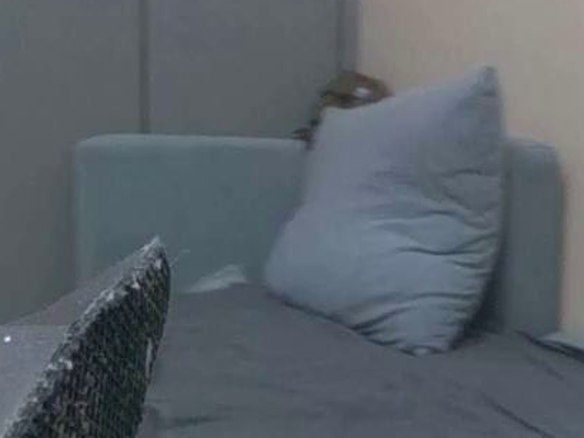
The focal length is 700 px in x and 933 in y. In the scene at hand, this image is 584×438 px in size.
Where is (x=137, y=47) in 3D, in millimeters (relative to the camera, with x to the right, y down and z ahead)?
(-394, -337, 1930)

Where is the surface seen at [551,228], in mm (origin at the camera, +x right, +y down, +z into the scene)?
(469, 14, 1199)

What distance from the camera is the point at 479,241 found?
1222mm

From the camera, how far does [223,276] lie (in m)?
1.59

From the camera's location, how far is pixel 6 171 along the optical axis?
5.761 feet

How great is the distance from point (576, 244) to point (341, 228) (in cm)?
43.9

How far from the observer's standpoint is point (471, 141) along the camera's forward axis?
4.019 feet

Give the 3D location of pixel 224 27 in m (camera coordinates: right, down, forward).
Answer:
(-0.173, -0.392, 1.973)

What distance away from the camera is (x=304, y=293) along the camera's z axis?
1370 mm

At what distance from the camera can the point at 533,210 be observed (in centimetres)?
121.2

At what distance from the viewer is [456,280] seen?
122.2 cm

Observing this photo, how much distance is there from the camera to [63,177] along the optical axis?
1829 mm

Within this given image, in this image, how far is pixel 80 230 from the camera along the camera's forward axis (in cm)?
174.2
